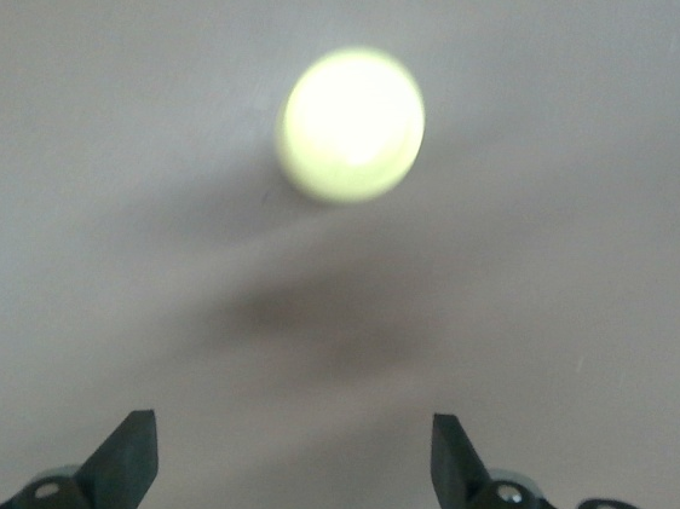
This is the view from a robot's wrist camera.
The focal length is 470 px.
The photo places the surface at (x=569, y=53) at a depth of 266 mm.
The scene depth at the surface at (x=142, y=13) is 246 mm.
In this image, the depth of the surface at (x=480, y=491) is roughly 109 mm.
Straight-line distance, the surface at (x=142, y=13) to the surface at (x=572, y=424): 367 mm.
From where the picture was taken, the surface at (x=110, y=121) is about 257 mm away.
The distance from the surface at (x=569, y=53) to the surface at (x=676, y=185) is 106 mm.
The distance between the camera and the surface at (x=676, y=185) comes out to 288 mm.
